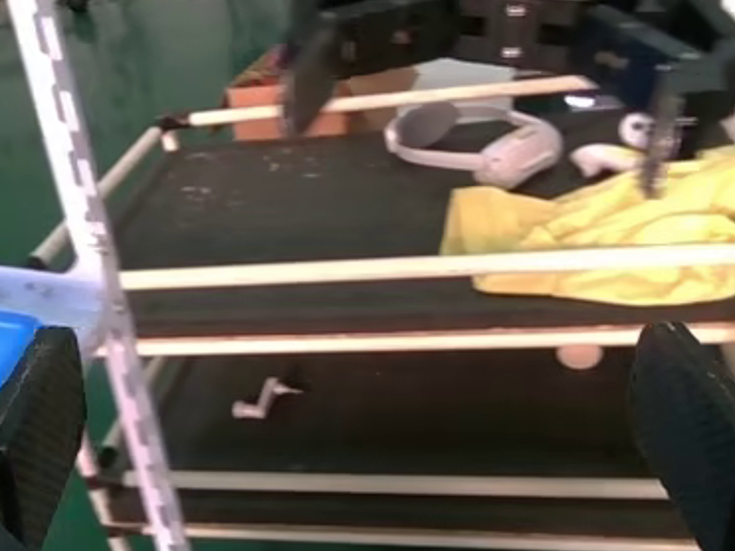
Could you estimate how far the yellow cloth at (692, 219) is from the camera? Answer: The yellow cloth at (692, 219) sits about 1.14 metres away.
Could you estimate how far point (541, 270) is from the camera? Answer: Point (541, 270) sits about 1.15 metres away.
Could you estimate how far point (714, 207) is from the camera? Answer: Point (714, 207) sits about 1.16 metres away.
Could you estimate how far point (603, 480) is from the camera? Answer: Point (603, 480) sits about 1.38 metres away.
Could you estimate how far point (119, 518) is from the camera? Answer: Point (119, 518) sits about 1.48 metres away.
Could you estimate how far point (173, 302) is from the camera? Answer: Point (173, 302) sits about 1.27 metres away.
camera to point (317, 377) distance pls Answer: Approximately 1.70 metres.
